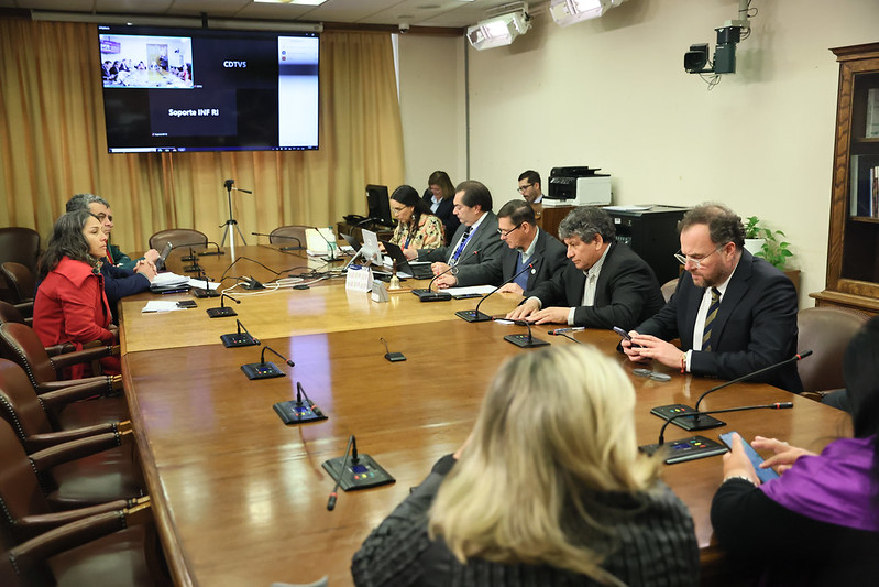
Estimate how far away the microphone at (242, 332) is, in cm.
321.1
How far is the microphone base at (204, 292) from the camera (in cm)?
427.7
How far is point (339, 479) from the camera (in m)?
1.758
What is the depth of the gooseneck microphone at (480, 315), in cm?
362.9
